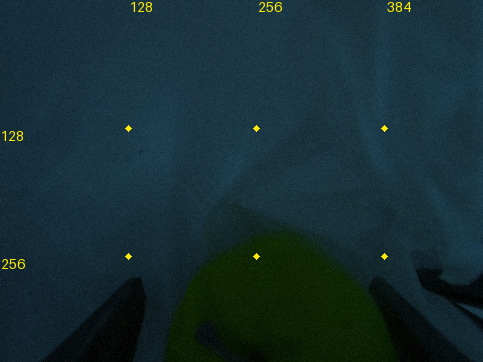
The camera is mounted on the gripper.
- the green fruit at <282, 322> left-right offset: right 0.8 centimeters
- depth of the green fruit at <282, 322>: 7.3 centimeters
